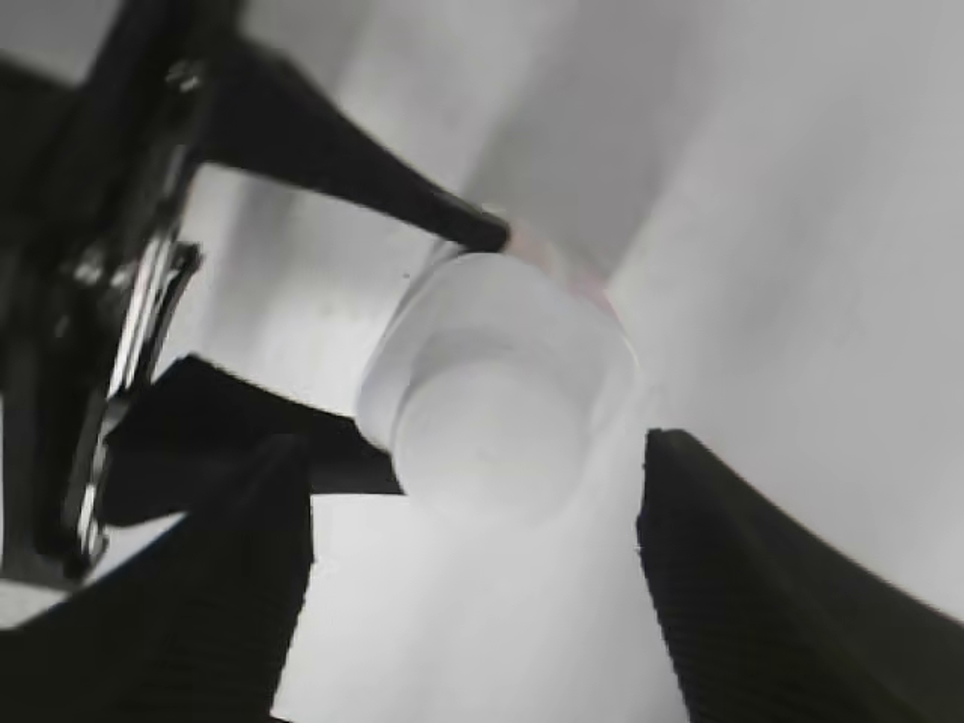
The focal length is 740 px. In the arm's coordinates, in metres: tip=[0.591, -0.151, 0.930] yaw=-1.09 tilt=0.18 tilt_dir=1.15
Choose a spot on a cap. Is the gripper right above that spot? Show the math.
Cap: at (491, 420)
Where the gripper would land: (489, 431)
Offset right in the image: about 0.001 m
Offset up in the image: about 0.002 m
Image right, in the arm's axes = (cos(yaw), sin(yaw)) = (cos(-1.09), sin(-1.09)) = (0.462, -0.887)
Image up, in the arm's axes = (-sin(yaw), cos(yaw)) = (0.887, 0.462)
Move = offset right * image right + offset up * image up = 0.001 * (0.462, -0.887) + 0.002 * (0.887, 0.462) = (0.002, 0.000) m
New position = tip + move = (0.591, -0.151) + (0.002, 0.000) = (0.593, -0.151) m
Distance to move = sqrt(0.002^2 + 0.000^2) = 0.002 m
Lined up (within 0.02 m)? 0.002 < 0.02, so yes
